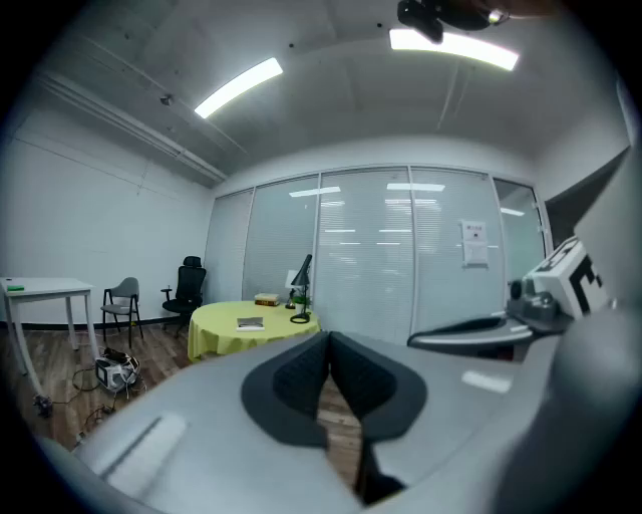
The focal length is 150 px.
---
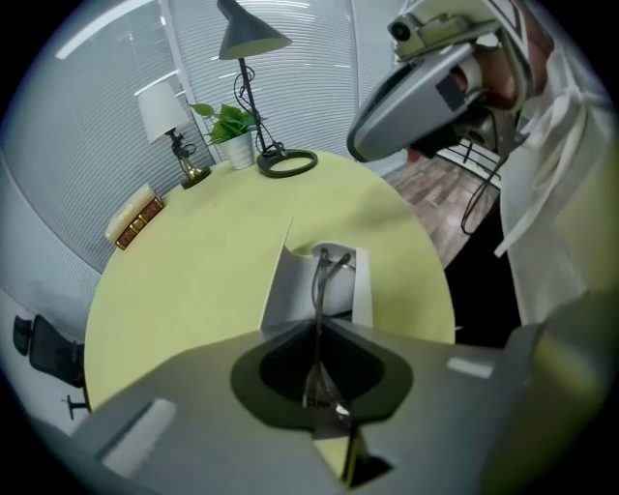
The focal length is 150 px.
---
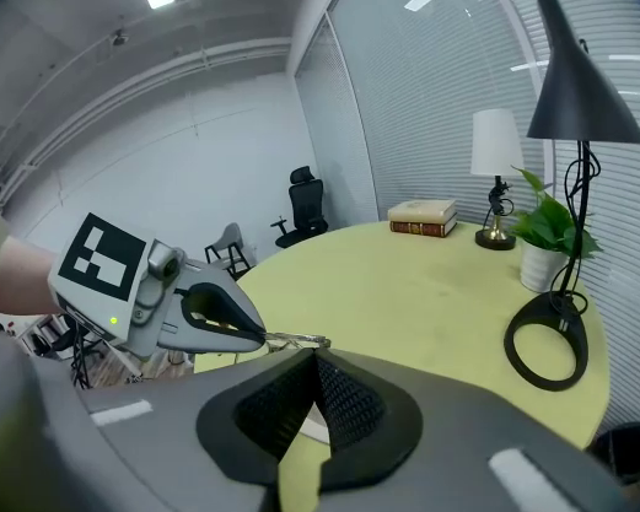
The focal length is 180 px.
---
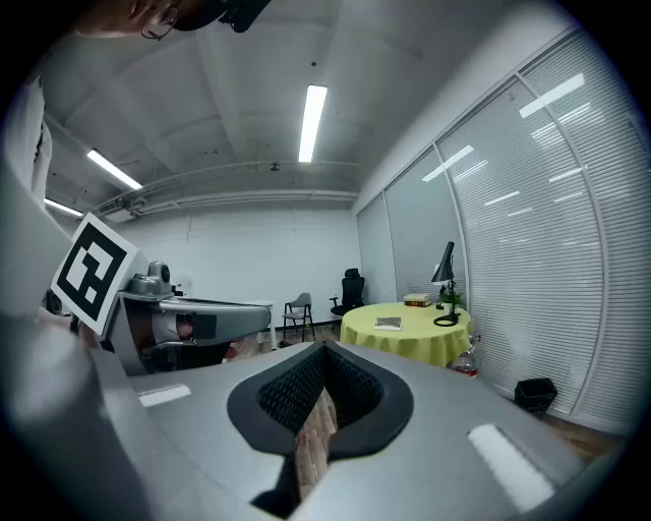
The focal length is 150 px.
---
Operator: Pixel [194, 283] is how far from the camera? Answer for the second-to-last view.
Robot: Depth: 0.16 metres.
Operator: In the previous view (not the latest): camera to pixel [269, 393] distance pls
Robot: Somewhere near 0.07 metres.
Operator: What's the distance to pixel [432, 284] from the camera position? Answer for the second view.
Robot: Looks like 0.13 metres.
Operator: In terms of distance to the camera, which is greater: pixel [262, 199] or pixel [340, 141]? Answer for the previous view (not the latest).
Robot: Probably pixel [262, 199].
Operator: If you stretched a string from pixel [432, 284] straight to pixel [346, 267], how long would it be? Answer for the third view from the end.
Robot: Approximately 0.10 metres.
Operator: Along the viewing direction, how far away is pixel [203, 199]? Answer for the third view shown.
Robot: 2.04 metres from the camera.
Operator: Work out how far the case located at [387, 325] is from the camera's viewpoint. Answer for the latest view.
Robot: 0.89 metres.
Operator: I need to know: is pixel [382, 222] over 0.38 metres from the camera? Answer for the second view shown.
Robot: No.
